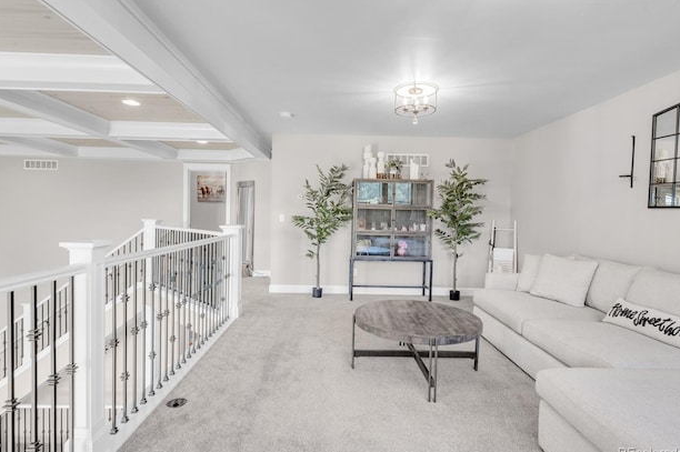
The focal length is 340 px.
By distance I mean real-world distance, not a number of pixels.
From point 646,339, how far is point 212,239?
3.52 metres

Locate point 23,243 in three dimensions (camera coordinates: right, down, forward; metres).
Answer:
(-6.20, 0.35, 6.59)

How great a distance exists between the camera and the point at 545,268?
3.44 metres

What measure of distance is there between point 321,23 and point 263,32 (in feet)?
1.37

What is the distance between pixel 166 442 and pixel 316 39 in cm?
267

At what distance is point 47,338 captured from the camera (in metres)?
5.41

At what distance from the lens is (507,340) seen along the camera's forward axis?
301cm

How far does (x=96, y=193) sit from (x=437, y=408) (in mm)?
7399

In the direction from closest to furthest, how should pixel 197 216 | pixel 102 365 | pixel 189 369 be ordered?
pixel 102 365
pixel 189 369
pixel 197 216

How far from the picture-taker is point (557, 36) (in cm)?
232

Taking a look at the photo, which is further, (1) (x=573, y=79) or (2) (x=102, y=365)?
(1) (x=573, y=79)

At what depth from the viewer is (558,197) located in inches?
164

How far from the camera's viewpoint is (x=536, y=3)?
1970 millimetres

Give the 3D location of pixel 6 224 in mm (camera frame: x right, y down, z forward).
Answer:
(-6532, -23, 6560)

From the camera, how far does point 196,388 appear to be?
7.88 ft

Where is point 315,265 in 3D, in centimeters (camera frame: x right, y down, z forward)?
(-39, 62, 533)

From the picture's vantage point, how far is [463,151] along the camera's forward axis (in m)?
5.32

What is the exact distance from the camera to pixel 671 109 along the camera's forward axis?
2835mm

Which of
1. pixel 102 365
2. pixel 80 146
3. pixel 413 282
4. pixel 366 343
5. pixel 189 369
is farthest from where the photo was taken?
pixel 80 146

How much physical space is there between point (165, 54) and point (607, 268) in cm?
402

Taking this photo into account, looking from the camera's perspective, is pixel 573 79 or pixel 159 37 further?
pixel 573 79

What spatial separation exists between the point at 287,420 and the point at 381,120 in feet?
11.6

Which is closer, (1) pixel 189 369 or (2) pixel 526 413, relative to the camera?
(2) pixel 526 413
